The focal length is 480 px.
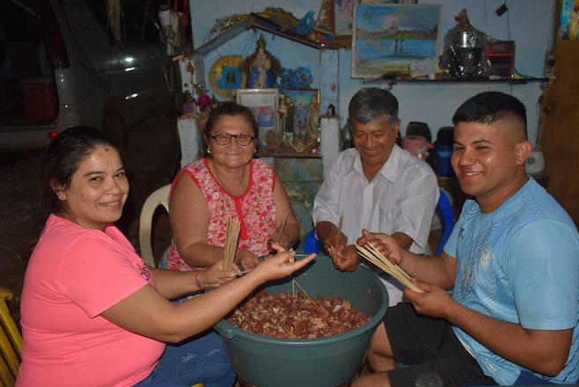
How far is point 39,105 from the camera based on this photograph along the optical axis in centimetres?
558

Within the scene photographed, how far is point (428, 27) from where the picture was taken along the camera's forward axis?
4.76 metres

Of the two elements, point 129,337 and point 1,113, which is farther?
point 1,113

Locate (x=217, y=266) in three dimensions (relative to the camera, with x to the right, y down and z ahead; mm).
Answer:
(-310, 313, 2095)

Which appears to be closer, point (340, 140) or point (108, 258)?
point (108, 258)

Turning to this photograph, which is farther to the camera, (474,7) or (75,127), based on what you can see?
(474,7)

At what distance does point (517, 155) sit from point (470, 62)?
323 centimetres

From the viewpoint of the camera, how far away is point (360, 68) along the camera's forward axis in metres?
4.94

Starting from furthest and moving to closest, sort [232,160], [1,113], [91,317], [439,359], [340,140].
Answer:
1. [1,113]
2. [340,140]
3. [232,160]
4. [439,359]
5. [91,317]

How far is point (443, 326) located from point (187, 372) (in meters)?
1.19

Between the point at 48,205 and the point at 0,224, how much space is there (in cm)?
408

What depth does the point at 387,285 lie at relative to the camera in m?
2.71

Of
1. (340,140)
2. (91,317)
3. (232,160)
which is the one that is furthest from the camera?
(340,140)

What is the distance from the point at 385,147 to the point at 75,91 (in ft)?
13.6

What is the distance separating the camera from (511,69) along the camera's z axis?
4744mm

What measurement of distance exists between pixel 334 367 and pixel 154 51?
775 cm

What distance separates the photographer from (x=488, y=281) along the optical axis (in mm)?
1806

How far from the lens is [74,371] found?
5.50 feet

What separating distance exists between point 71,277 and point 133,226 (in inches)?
149

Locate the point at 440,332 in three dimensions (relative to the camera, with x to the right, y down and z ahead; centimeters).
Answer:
(71, 65, 224)

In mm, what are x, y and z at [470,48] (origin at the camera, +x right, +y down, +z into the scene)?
(1757, -1401, 4671)

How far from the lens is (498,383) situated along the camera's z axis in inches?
70.4

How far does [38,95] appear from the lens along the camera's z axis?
5.51m
